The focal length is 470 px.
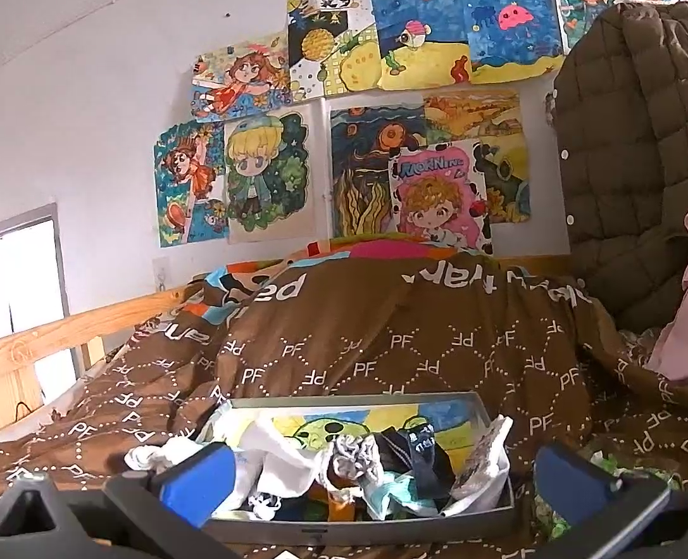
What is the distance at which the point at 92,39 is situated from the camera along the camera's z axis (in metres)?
1.415

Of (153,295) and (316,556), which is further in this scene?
(153,295)

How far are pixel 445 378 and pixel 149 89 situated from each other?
132.3 centimetres

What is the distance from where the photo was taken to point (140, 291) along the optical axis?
1.437 meters

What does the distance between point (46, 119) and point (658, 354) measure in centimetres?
200.0

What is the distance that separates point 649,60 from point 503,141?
0.533 m

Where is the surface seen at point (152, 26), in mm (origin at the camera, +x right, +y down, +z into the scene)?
(-668, -883, 1354)

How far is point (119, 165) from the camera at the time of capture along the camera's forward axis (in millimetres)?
1418

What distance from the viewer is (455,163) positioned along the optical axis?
3.895 feet

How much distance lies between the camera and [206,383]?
66.6 centimetres

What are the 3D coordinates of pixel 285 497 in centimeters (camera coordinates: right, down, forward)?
(-6.1, 21.2, 42.5)

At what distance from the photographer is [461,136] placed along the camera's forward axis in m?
1.183

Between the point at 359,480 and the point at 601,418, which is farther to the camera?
the point at 601,418

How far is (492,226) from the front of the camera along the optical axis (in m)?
1.184

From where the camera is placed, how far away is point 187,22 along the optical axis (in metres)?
1.325

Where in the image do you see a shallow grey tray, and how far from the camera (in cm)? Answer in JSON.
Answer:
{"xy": [368, 527], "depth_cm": 37.4}

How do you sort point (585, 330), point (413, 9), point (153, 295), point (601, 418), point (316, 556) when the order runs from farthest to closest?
point (413, 9) → point (153, 295) → point (585, 330) → point (601, 418) → point (316, 556)

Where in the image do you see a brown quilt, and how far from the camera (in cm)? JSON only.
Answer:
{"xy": [393, 361], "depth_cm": 69.4}

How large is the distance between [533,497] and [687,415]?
0.204 metres
